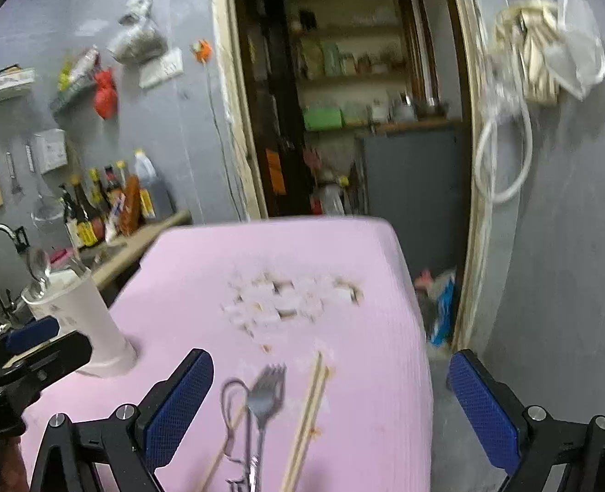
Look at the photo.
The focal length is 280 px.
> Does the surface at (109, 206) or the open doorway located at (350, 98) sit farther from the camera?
the open doorway located at (350, 98)
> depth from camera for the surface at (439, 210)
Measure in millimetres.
about 1124 mm
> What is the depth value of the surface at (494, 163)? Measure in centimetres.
about 64.1 cm
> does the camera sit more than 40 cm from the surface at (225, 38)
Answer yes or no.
yes
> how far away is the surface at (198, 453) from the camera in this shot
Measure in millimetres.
about 175 mm
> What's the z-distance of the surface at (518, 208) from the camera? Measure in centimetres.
about 66.9 cm
